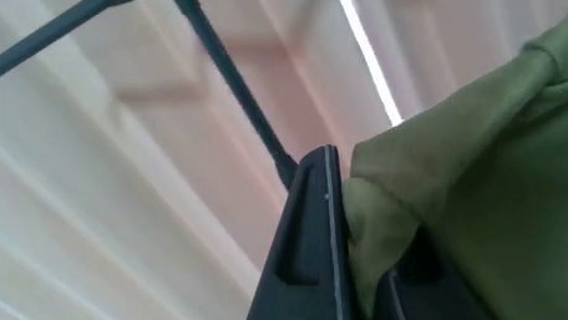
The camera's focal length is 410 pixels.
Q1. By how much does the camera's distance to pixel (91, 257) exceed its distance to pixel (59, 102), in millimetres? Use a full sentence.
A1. How much farther pixel (91, 257) is than pixel (59, 102) from the camera: 199 mm.

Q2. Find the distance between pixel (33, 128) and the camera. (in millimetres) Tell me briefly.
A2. The camera is separated from pixel (33, 128) by 741 mm.

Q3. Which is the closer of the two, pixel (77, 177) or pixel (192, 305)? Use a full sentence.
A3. Between pixel (192, 305) and pixel (77, 177), the nearer to the camera turns out to be pixel (77, 177).

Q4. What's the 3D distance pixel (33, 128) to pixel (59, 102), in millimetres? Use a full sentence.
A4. In the real scene, pixel (33, 128) and pixel (59, 102) are separated by 77 mm, point to point.

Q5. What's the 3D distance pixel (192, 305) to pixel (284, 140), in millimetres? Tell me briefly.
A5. distance from pixel (192, 305) to pixel (284, 140) is roughly 525 mm

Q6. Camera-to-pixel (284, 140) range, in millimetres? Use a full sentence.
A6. Relative to the camera, pixel (284, 140) sits at a depth of 736 mm.

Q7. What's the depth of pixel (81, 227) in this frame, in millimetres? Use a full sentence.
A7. The distance between the camera and pixel (81, 227) comes out to 865 mm.

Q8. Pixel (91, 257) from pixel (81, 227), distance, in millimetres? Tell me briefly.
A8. Pixel (91, 257) and pixel (81, 227) are 88 mm apart.

